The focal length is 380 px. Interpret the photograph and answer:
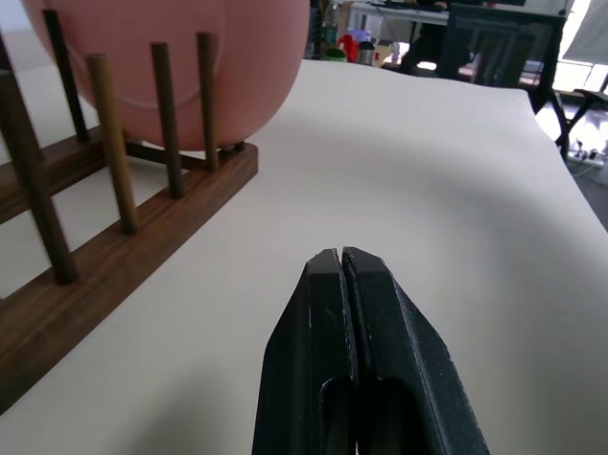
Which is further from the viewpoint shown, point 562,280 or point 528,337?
point 562,280

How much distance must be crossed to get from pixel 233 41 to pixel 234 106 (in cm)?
3.8

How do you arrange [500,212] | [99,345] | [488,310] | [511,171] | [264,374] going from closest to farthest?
[264,374], [99,345], [488,310], [500,212], [511,171]

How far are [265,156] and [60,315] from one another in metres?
0.204

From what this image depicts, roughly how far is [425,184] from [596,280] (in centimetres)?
12.7

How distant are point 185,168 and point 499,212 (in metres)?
0.227

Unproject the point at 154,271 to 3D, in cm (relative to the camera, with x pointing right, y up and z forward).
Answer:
(-7.5, -2.2, 19.1)

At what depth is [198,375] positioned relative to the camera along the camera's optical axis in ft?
0.473

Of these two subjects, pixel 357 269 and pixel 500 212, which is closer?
pixel 357 269

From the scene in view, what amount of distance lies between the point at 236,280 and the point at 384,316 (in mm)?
132

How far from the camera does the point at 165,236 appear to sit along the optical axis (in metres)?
0.194

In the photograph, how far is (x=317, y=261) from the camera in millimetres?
87

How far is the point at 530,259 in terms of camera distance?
0.228m

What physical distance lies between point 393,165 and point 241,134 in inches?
5.39

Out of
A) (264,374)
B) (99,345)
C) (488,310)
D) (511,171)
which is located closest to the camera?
(264,374)

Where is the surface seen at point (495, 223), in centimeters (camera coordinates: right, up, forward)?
(13.2, 0.3, 25.9)

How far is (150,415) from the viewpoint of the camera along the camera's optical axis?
0.425 feet

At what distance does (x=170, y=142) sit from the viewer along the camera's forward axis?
0.199 m

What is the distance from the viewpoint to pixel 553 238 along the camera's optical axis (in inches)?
9.85

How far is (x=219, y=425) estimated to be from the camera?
0.420ft

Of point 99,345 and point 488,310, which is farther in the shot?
point 488,310

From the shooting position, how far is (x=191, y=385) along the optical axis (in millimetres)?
140

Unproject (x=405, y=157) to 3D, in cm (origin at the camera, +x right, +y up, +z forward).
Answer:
(9.0, 6.2, 33.6)
